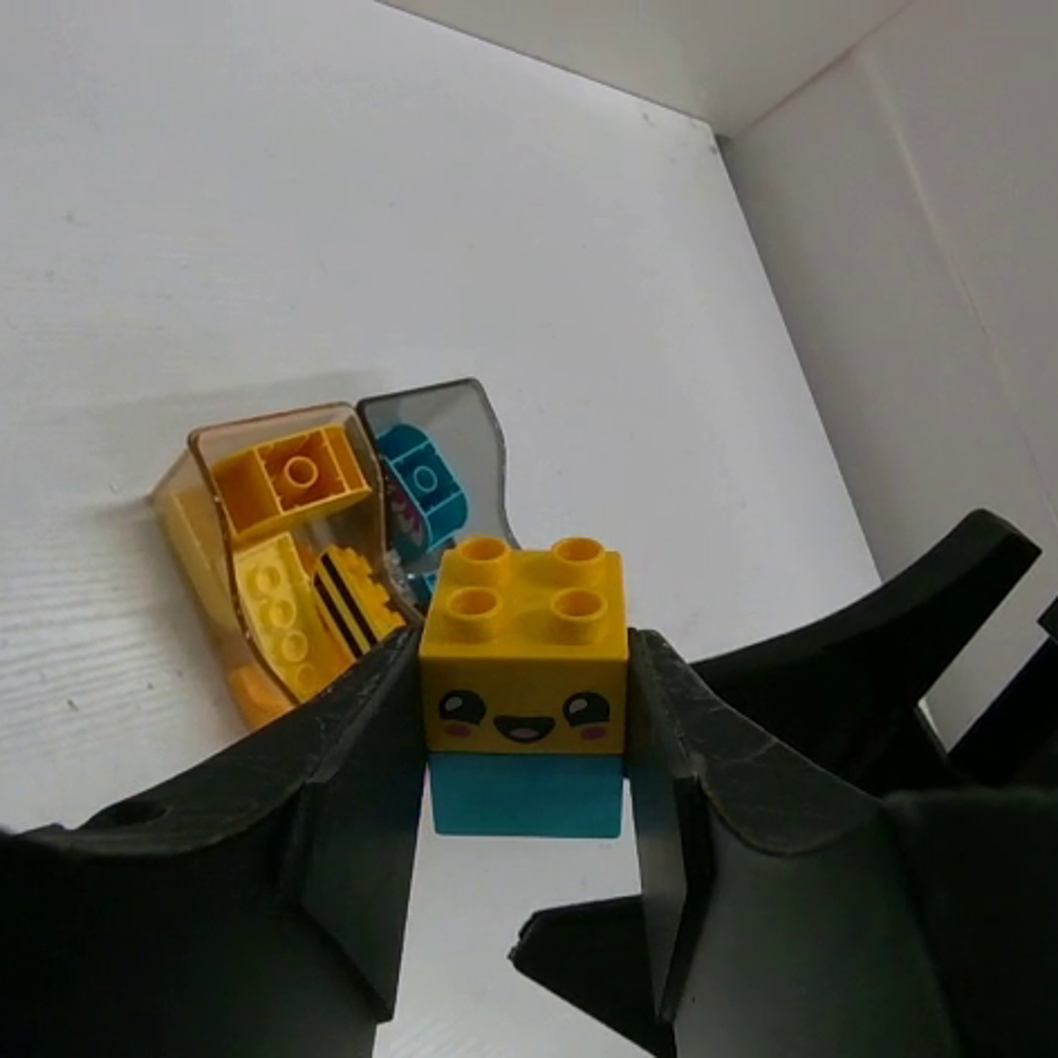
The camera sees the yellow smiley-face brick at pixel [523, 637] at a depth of 13.3 centimetres.
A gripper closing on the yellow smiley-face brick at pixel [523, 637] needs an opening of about 3.1 centimetres.
